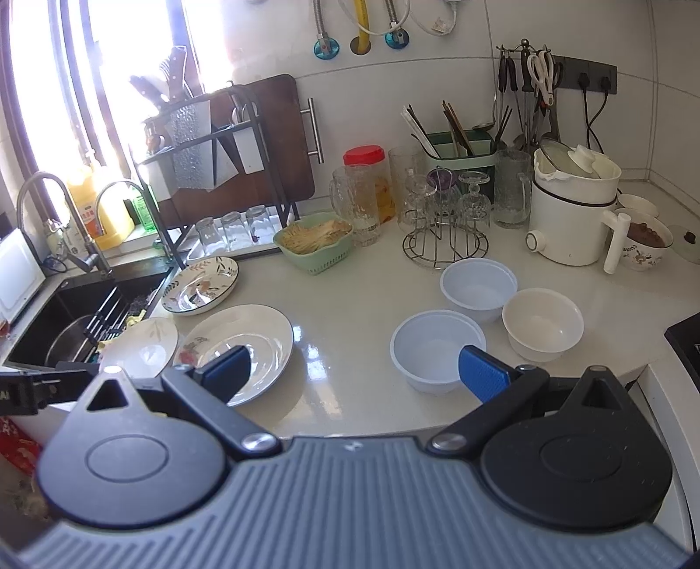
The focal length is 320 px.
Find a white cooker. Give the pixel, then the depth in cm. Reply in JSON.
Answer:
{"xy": [573, 210], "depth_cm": 43.8}

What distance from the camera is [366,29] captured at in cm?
51.5

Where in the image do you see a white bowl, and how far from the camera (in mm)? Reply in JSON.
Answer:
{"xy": [543, 324], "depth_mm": 412}

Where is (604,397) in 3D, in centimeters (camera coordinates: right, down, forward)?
(6.9, 3.6, 6.4)

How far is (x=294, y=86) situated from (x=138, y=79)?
13.45 inches

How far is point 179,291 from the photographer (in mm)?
629

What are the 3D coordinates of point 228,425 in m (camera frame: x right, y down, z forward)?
(-0.027, 0.033, 0.059)

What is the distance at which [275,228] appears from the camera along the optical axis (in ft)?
2.459

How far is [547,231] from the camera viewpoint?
503mm

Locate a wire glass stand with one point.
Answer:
[444, 228]

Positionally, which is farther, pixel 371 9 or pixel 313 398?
pixel 371 9

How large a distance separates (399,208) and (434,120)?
23.0cm

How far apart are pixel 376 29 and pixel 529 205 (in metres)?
0.488

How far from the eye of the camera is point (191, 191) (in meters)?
0.688

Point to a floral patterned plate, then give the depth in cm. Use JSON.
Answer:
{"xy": [200, 286], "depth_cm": 63.8}

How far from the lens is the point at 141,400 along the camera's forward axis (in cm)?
6.2

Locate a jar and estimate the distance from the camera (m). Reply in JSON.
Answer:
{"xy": [384, 192], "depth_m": 0.712}

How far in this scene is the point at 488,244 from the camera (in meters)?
0.588

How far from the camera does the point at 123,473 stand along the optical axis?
37 millimetres

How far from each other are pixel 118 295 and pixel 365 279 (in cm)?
74.1

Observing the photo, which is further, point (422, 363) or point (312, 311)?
point (312, 311)

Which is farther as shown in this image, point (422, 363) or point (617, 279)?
point (617, 279)
